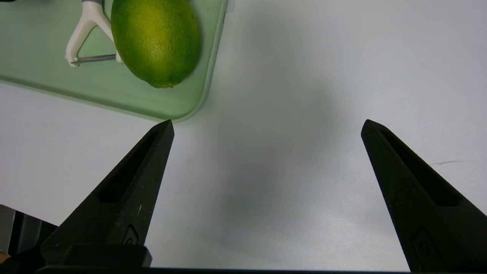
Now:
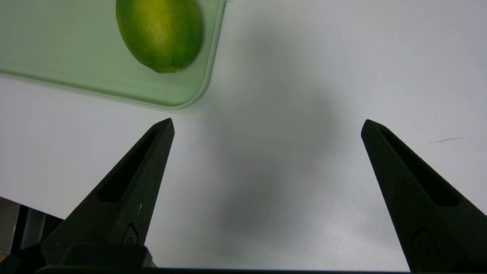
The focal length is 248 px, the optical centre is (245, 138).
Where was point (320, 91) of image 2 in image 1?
[321, 107]
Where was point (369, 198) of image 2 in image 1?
[369, 217]
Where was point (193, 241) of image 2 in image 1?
[191, 254]
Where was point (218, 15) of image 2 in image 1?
[217, 26]
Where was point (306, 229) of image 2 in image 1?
[306, 246]
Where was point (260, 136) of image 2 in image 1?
[259, 152]
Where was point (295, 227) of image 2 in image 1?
[294, 243]
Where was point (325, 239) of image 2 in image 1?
[324, 256]
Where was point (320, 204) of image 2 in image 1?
[319, 221]
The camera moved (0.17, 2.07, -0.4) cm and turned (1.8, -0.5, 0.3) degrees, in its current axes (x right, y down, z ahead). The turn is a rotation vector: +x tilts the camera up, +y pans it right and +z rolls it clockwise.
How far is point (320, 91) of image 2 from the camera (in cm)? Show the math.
In image 1: (321, 107)
Lens distortion: small
With the camera's turn undone = (321, 107) rotated by (-1.8, 0.5, -0.3) degrees = (323, 114)
Parallax in y = 114 - 91 = 23 px
Pixels from centre = 114 - 138 = -24 px
Depth = (focal length × move down - pixels from centre × move ahead) / parallax = (248 × 2.07 - (-24) × (-0.4)) / 23 = (513.36 - 9.6) / 23 = 503.76 / 23 = 21.9 cm
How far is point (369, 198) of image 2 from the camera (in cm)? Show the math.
In image 1: (369, 217)
Lens distortion: small
With the camera's turn undone = (369, 217) rotated by (-1.8, 0.5, -0.3) degrees = (373, 225)
Parallax in y = 225 - 198 = 27 px
Pixels from centre = 225 - 138 = 87 px
Depth = (focal length × move down - pixels from centre × move ahead) / parallax = (248 × 2.07 - 87 × (-0.4)) / 27 = (513.36 - (-34.8)) / 27 = 548.16 / 27 = 20.3 cm
